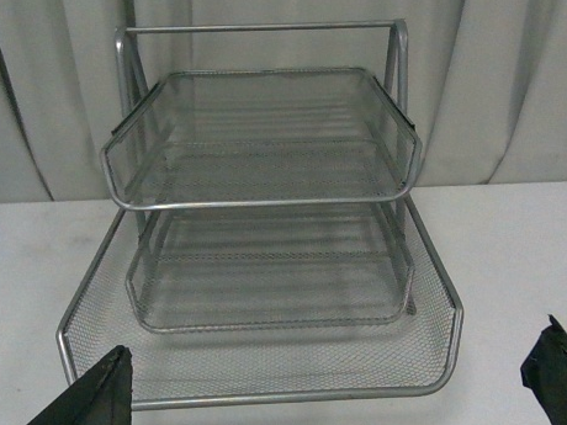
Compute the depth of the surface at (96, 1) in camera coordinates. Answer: 57.8 cm
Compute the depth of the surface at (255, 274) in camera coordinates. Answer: 56.6 cm
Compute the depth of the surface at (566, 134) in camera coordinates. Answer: 69.1 cm
